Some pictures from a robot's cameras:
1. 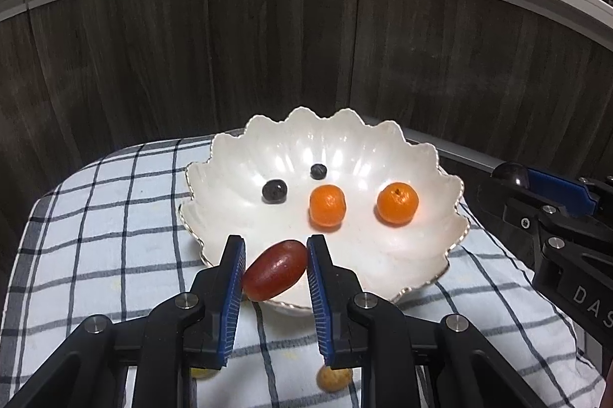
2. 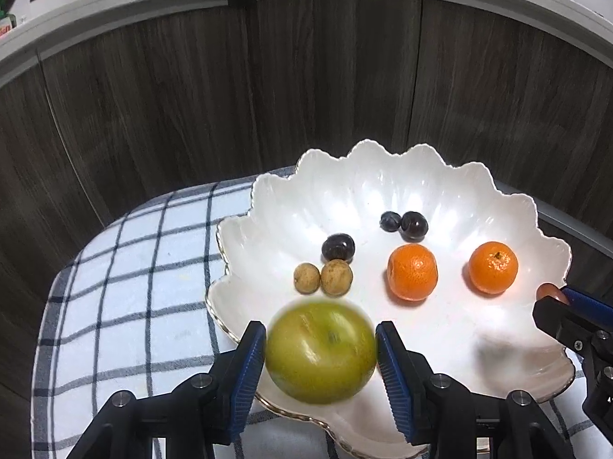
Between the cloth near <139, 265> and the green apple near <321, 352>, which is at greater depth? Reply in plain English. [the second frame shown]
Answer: That would be the cloth.
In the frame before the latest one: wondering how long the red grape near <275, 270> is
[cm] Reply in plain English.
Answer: About 3.0 cm, I think.
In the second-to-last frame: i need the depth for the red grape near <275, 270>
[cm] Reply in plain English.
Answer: Looks like 10.8 cm.
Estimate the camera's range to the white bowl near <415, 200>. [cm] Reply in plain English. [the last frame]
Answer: That's 28.0 cm.
